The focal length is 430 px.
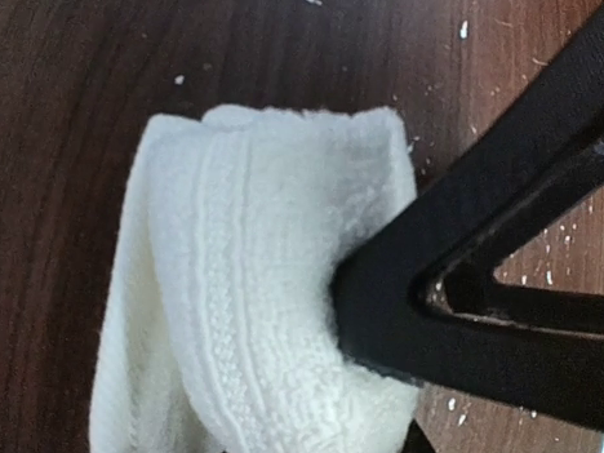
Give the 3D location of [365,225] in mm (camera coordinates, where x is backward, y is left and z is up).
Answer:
(-76, -11, 0)

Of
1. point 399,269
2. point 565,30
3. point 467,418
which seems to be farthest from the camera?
point 565,30

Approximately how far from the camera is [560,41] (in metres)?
0.187

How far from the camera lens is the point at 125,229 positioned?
0.091 m

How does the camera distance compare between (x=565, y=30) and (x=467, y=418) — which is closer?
(x=467, y=418)

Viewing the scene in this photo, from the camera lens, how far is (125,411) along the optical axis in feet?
0.286

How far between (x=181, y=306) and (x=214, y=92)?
5.6cm

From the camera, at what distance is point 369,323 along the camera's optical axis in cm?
6.5

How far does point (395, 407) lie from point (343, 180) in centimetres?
4.3

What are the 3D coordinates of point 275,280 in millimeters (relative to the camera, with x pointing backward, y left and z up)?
(-72, 4, -9)

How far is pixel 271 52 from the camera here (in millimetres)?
110

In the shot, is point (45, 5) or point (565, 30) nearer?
point (45, 5)

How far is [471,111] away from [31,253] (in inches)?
5.71

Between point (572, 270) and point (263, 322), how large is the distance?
173mm

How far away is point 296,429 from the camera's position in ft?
0.221

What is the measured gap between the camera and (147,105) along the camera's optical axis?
9.5 cm

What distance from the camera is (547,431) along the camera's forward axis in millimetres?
172
